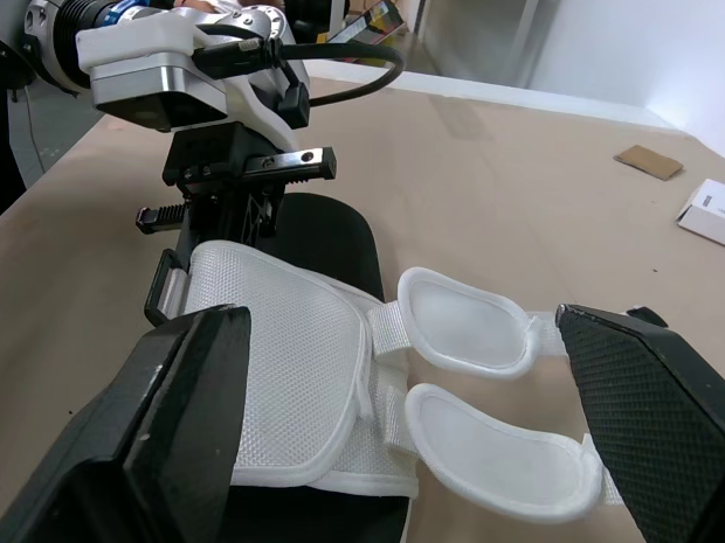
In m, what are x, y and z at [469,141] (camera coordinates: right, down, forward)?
(0.122, -0.148, 0.522)

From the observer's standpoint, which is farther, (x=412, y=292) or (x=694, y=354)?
(x=412, y=292)

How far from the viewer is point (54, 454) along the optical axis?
0.187ft

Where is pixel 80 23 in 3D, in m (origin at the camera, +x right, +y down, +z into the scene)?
(-0.160, -0.141, 0.257)

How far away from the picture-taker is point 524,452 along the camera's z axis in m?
0.183

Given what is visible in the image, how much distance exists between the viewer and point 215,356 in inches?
2.97

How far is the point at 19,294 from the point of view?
252 millimetres

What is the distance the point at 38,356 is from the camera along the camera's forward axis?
223 millimetres

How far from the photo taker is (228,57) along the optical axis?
0.566 feet

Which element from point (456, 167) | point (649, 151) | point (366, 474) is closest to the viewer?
point (366, 474)

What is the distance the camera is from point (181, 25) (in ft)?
0.552

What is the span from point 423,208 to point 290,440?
27.2cm

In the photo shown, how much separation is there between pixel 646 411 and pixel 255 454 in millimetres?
113

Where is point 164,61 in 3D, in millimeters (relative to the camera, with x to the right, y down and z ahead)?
(-72, -77, 165)

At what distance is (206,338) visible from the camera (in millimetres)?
75

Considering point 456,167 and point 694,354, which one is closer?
point 694,354

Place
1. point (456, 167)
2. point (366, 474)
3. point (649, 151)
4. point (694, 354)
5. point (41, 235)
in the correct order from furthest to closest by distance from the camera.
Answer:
point (649, 151), point (456, 167), point (41, 235), point (366, 474), point (694, 354)

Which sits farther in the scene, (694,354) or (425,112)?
(425,112)

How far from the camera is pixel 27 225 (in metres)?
0.300

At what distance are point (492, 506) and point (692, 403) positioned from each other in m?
0.122

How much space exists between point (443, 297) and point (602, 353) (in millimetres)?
127

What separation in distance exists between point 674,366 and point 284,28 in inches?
9.43

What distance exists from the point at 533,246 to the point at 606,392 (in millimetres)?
304
